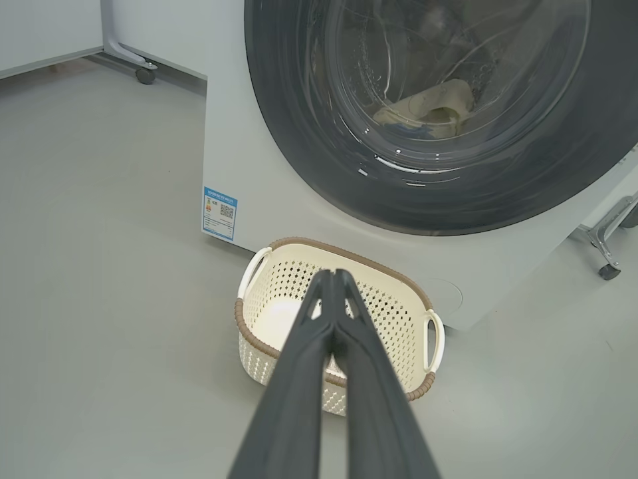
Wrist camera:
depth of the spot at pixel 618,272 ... 103 cm
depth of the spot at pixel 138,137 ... 92 cm
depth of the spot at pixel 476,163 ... 44 cm
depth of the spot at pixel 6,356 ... 46 cm
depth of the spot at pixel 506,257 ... 52 cm
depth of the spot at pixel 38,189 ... 69 cm
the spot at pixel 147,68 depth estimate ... 114 cm
